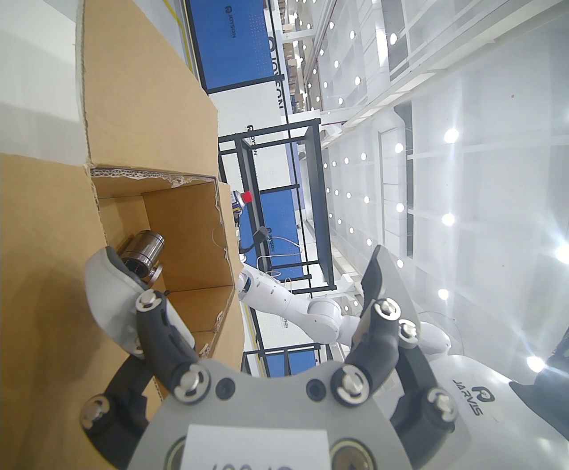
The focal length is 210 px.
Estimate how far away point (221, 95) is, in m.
2.78
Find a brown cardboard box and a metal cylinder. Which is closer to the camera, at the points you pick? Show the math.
Brown cardboard box: at (149, 172), depth: about 18.2 cm
Metal cylinder: at (141, 253), depth: about 32.4 cm
Depths: 18.2 < 32.4
Closer to the camera: brown cardboard box
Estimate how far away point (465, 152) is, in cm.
366.9
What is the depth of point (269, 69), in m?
2.66
